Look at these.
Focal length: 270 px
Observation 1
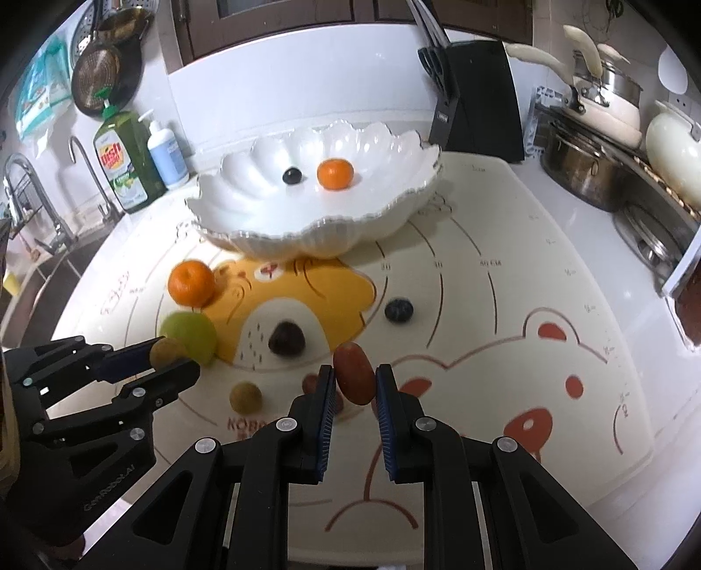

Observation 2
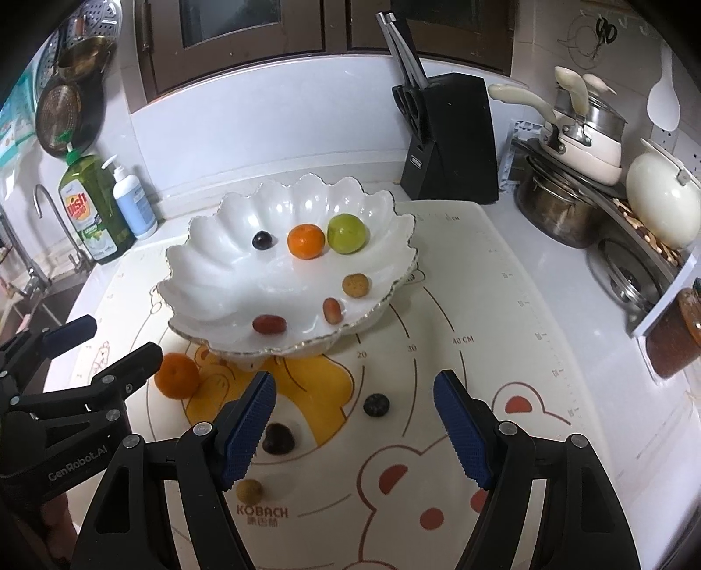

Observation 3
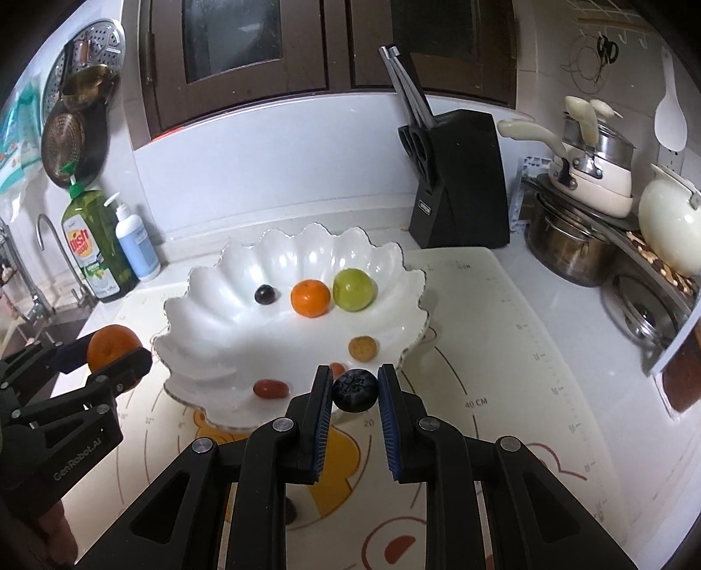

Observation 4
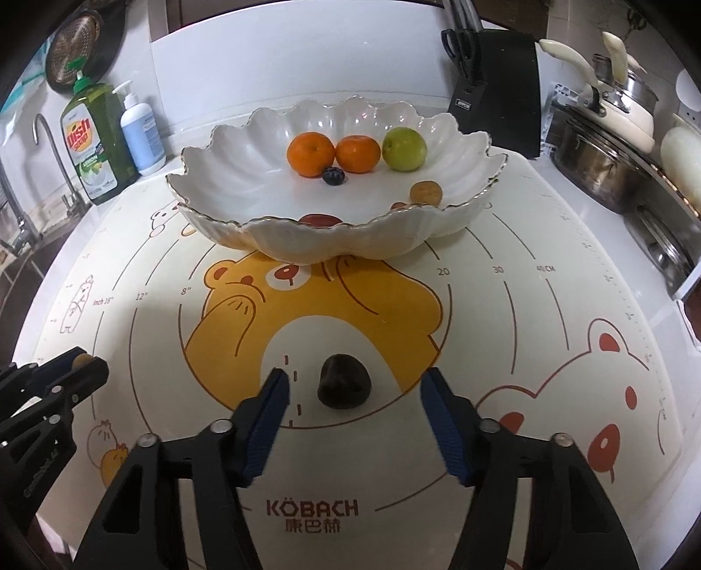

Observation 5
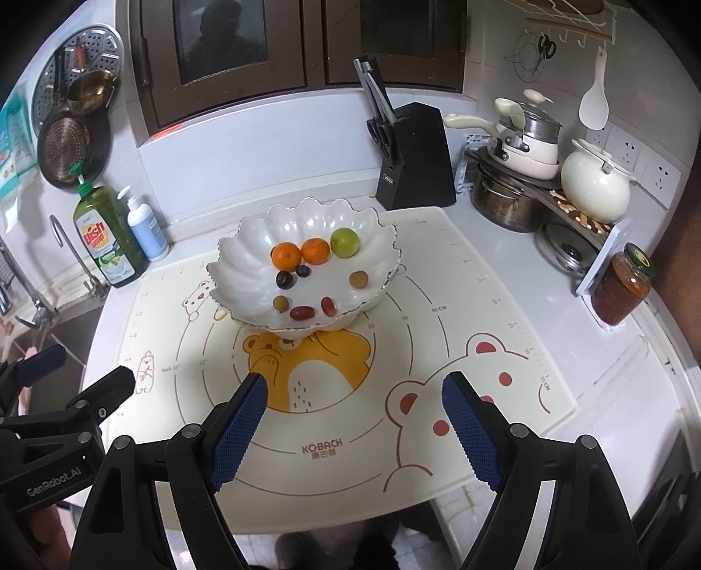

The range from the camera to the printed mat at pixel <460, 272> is 0.432 metres.
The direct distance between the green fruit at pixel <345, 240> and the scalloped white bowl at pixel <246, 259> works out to 0.171 metres.
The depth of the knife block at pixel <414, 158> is 0.453 metres.
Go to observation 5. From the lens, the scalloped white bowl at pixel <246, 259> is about 0.427 metres away.
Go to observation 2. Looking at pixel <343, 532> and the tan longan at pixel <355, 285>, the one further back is the tan longan at pixel <355, 285>.
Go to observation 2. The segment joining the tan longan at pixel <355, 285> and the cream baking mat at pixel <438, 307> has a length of 0.096 metres.
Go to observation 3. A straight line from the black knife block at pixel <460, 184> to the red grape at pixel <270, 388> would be 0.351 metres long.
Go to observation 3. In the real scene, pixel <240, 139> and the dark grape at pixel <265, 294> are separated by 0.269 metres, point to point.
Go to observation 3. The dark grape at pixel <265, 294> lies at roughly 0.324 metres from the camera.
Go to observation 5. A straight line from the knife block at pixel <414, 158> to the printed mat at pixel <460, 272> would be 0.232 metres long.
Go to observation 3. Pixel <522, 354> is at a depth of 0.263 metres.
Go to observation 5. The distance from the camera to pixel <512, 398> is 0.286 metres.
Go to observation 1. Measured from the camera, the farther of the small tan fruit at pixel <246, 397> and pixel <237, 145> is pixel <237, 145>.
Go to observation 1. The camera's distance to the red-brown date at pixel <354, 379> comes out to 0.113 metres.
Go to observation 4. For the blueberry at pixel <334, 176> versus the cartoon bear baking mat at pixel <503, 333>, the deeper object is the blueberry.
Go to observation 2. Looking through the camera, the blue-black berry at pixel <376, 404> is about 0.208 metres away.
